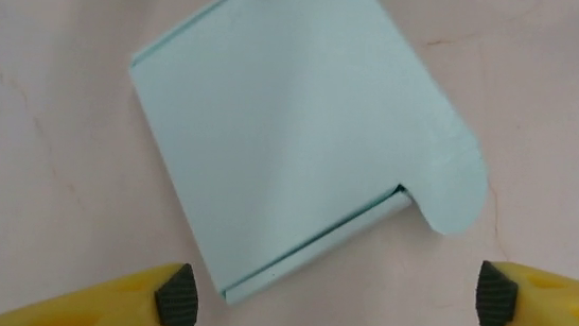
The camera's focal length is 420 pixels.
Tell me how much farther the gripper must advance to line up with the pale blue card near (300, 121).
approx. 4.9 in
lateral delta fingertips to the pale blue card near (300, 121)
0.7 in left
